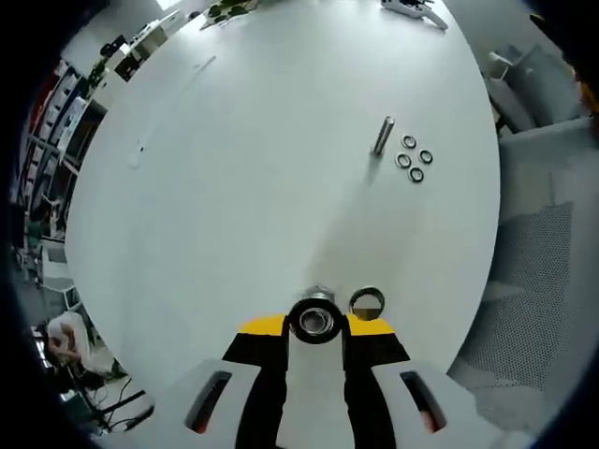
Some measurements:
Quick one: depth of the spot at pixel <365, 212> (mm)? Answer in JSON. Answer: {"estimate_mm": 196}
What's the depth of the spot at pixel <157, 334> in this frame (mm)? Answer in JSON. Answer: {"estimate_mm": 200}
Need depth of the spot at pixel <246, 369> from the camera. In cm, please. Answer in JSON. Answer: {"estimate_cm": 5.4}
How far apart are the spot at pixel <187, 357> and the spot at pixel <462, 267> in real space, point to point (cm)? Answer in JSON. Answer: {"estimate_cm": 37.6}
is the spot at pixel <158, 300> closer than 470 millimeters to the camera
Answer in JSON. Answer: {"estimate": true}
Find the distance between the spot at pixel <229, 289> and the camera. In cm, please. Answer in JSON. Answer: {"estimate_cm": 19.9}
